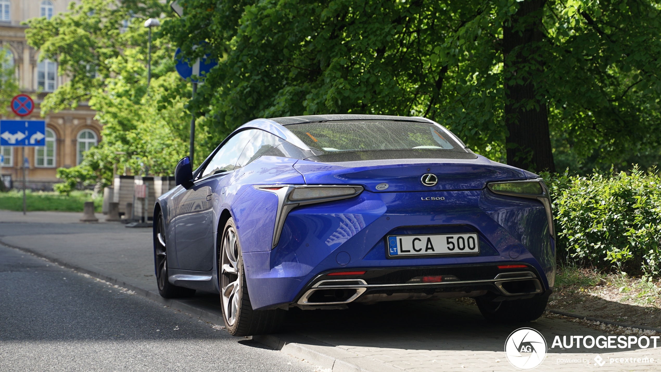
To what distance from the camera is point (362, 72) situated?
1083cm

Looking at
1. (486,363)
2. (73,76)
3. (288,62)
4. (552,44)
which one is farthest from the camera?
(73,76)

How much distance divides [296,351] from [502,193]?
5.30ft

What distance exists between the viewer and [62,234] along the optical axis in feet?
58.3

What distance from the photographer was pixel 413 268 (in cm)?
454

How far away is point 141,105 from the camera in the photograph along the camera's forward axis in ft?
117

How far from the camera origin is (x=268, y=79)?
39.7 feet

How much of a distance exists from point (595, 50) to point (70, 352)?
7724 millimetres

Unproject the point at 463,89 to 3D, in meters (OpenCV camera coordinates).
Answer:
(1.80, -1.30, 10.44)

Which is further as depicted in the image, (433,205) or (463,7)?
(463,7)

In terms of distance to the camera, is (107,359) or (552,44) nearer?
(107,359)

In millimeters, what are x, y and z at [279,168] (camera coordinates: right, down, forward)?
(-331, -112, 4961)

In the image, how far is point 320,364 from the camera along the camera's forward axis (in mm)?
4539

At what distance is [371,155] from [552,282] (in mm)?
1414

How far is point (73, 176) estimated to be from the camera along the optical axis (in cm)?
4272

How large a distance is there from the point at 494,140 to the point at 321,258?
5.78 meters

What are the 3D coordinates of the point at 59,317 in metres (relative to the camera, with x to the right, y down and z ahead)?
(-2.32, 1.13, 6.59)

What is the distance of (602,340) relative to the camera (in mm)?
4859

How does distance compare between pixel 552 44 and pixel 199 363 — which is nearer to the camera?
pixel 199 363

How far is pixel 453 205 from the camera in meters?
4.60

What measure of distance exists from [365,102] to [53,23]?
44067 millimetres

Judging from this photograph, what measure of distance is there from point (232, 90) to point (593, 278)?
267 inches

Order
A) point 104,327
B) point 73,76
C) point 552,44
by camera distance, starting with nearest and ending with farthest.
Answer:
point 104,327 → point 552,44 → point 73,76
